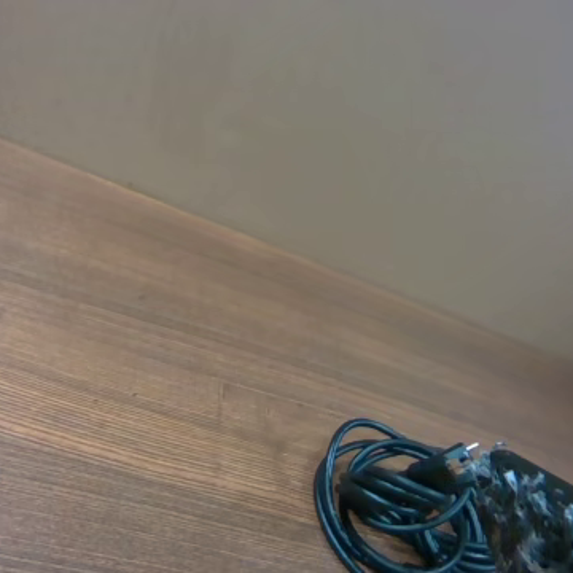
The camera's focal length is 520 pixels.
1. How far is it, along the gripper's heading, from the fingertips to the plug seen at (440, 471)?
That'd be 165 mm.
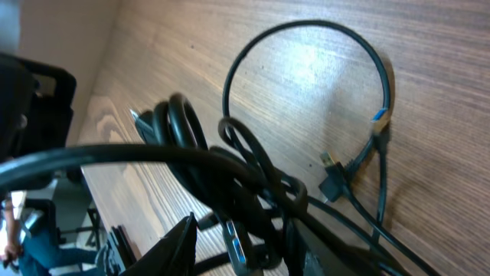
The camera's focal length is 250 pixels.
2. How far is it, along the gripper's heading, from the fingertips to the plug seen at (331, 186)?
That'd be 127 mm.
